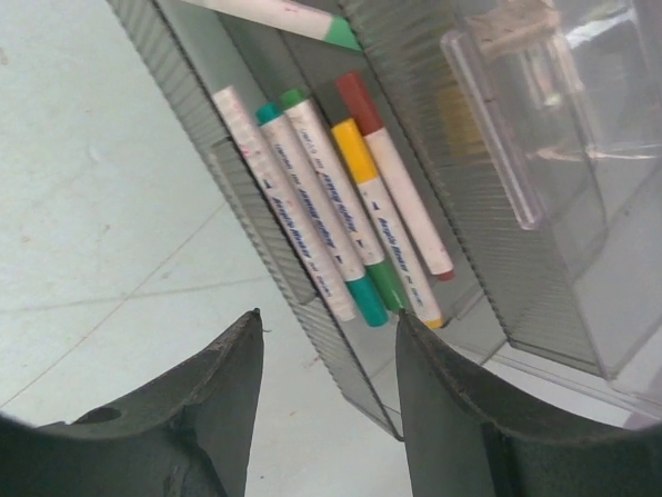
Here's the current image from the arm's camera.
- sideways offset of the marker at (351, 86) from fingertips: right 1.0 centimetres
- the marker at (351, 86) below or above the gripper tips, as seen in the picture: above
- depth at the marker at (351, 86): 22.8 centimetres
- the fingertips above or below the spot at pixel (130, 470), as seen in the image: above
